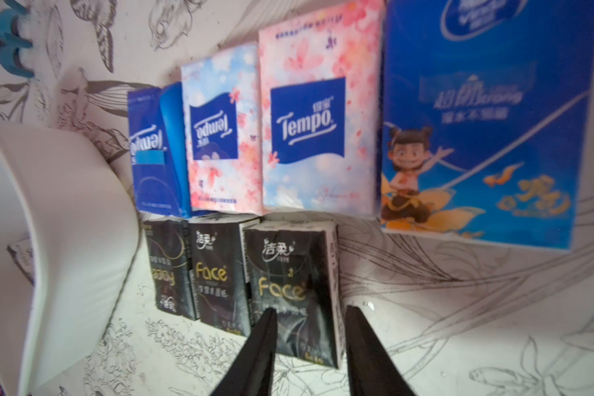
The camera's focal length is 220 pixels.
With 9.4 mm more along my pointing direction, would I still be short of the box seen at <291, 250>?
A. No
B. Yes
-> B
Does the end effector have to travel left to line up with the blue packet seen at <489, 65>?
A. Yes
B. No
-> B
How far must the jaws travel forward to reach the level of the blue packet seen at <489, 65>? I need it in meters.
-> 0.009 m
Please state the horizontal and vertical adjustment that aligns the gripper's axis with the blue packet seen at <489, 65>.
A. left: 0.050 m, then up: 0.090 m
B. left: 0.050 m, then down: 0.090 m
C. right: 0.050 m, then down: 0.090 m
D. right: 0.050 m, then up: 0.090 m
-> D
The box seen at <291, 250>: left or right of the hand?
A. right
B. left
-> B
